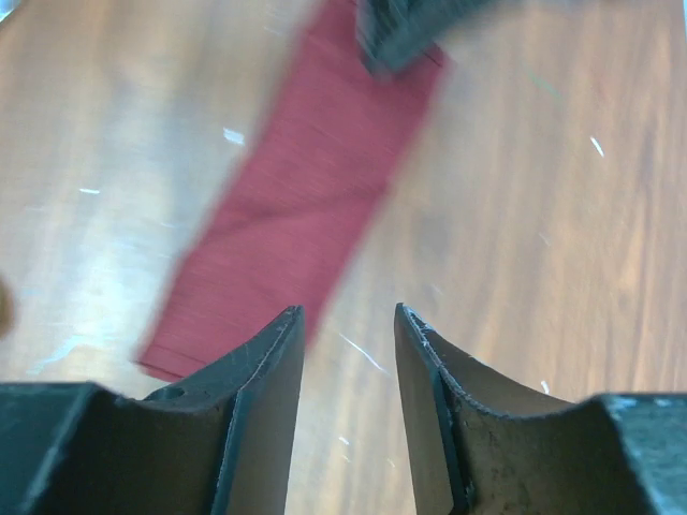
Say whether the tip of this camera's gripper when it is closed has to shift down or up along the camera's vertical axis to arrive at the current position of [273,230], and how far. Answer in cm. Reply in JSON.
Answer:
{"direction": "up", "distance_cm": 3.8}

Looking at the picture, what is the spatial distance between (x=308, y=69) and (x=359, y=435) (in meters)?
0.235

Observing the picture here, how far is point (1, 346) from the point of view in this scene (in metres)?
0.230

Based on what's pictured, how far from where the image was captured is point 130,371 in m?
0.246

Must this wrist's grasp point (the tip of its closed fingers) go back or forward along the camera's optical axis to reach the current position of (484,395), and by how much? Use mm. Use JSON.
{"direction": "back", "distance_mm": 77}

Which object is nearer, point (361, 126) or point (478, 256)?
point (361, 126)

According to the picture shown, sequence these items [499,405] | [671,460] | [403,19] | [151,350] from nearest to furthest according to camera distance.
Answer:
[671,460]
[499,405]
[403,19]
[151,350]

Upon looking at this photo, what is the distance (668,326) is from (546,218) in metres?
0.148

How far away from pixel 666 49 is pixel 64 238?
18.39 inches

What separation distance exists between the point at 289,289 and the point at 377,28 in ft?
0.480

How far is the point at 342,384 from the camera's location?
0.912 ft

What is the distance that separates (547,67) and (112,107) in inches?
11.98

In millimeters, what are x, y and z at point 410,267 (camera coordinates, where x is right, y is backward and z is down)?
(40, -290, 2)

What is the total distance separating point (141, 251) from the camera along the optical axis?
248 mm

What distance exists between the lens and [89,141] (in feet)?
0.790

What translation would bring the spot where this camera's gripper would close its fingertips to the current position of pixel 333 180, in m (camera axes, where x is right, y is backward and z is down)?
(-0.010, -0.104, -0.068)

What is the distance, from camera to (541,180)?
316mm

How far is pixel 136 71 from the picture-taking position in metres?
0.247

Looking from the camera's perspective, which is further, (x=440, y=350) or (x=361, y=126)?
(x=361, y=126)

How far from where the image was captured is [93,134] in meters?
0.241

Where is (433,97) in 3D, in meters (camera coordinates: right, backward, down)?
(0.055, -0.287, -0.114)

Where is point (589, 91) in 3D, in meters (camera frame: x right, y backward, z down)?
(0.187, -0.328, -0.136)

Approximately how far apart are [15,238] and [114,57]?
0.386ft

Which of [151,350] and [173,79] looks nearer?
[151,350]

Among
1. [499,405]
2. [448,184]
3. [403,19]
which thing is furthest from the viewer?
[448,184]

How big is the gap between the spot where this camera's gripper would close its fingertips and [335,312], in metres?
0.128

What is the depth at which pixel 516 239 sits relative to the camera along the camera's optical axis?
311 mm
